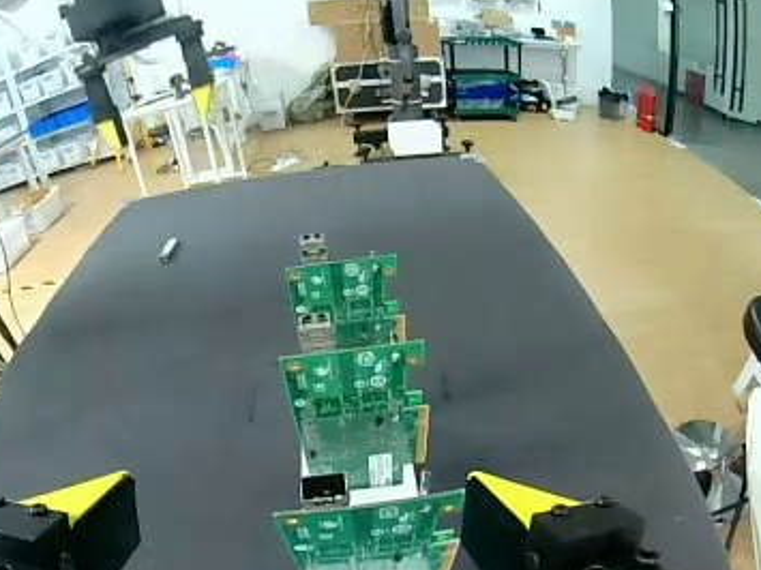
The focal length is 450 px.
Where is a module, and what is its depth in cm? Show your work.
Position in the image: (356, 412)
Endpoints: (297, 425), (427, 410)
Span in the image = √((427 − 297)² + (425 − 410)²) = 131 px
Real span ≈ 6.8 cm
Distance = focal length × real span ÷ span in the image = 450 × 6.8 ÷ 131 = 23.4 cm
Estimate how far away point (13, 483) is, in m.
0.331
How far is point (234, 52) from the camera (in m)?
2.976
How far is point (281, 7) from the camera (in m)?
2.999
